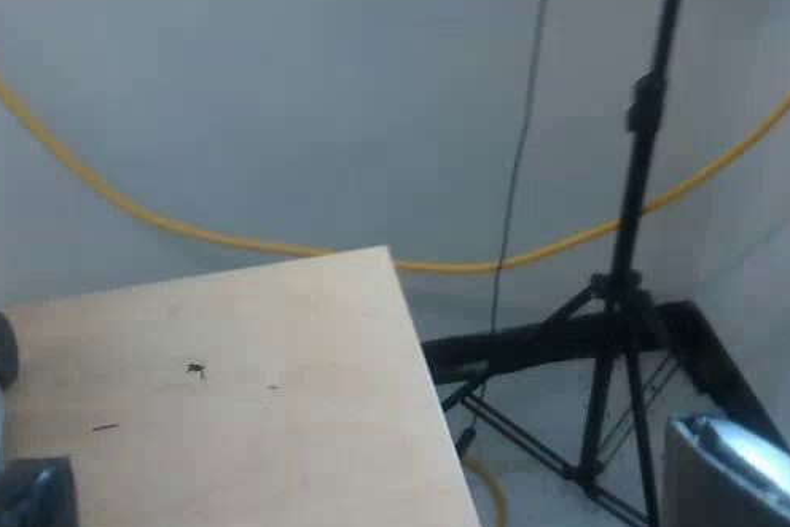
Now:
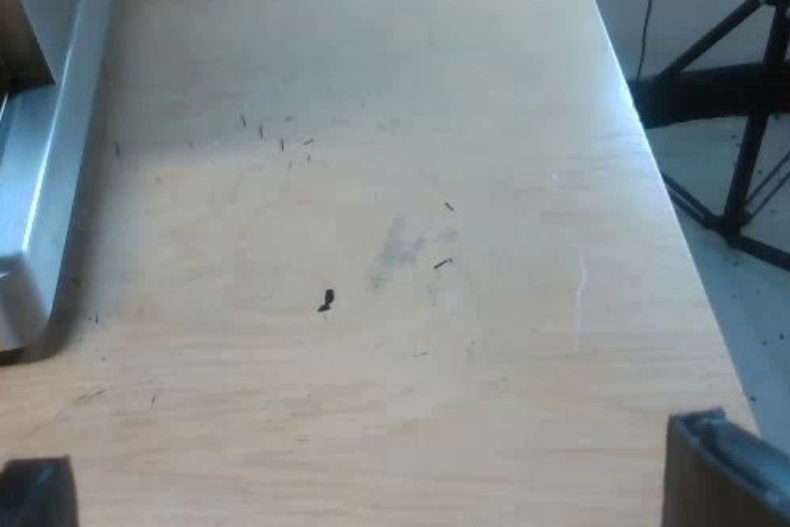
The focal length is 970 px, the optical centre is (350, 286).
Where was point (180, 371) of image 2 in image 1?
out of view
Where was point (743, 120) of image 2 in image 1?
[588, 363]
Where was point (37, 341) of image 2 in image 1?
out of view
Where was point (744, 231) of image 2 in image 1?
[598, 481]
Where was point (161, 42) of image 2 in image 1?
hidden
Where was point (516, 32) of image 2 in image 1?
[382, 470]
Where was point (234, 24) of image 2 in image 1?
[120, 464]
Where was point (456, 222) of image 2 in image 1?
out of view
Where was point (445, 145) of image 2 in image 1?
out of view
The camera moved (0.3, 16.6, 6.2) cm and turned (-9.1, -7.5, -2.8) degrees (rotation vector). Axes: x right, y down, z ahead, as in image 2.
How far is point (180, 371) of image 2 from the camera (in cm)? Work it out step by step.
Same point in image 1: out of view, so can't triangulate
Depth: about 42.3 cm
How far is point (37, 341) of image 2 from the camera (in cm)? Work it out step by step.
Same point in image 1: out of view, so can't triangulate
Depth: about 44.3 cm
